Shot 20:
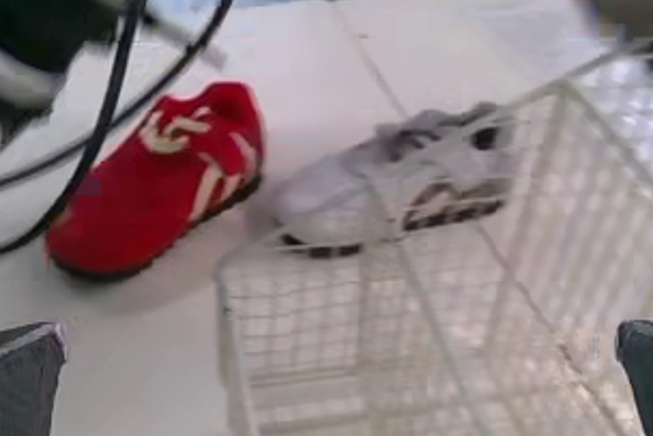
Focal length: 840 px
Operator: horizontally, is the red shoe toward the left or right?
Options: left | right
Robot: left
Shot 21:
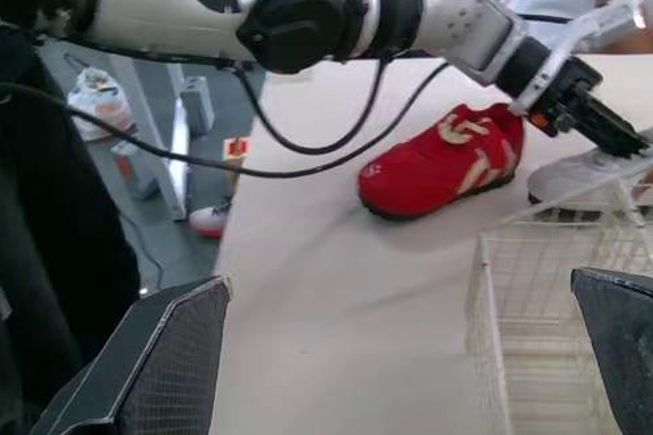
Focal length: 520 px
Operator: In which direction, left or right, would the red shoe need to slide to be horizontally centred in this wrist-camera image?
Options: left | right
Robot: left
